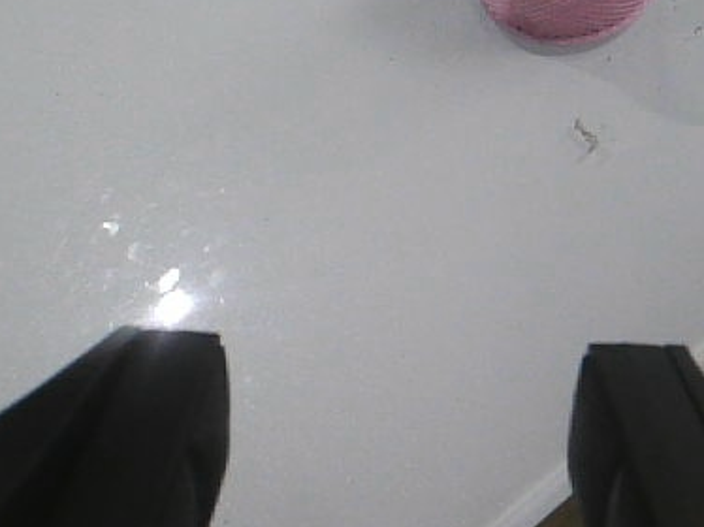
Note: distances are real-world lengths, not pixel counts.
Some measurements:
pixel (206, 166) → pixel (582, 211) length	16.7cm
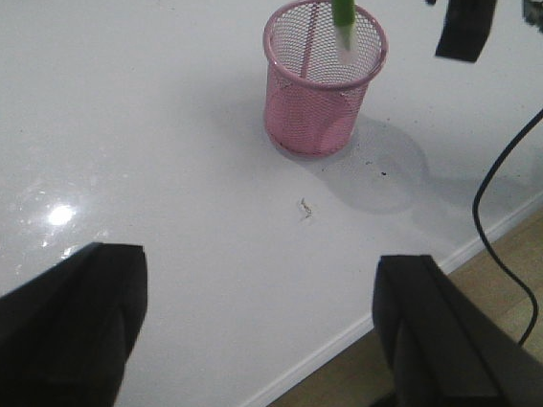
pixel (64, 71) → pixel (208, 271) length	23.9cm
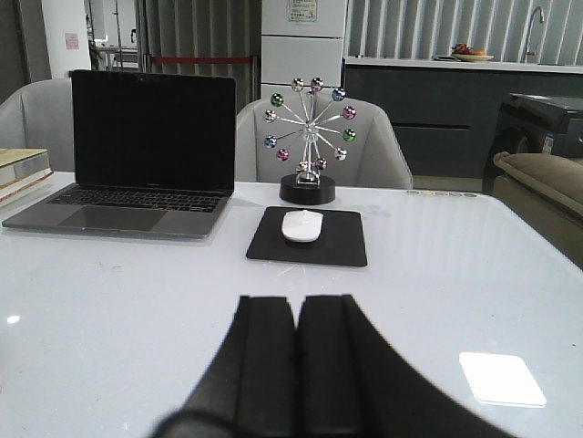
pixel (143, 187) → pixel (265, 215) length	25.4cm
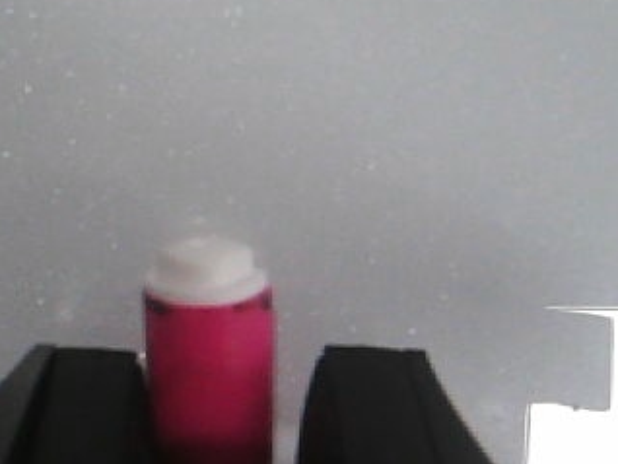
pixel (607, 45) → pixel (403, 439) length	5.8cm
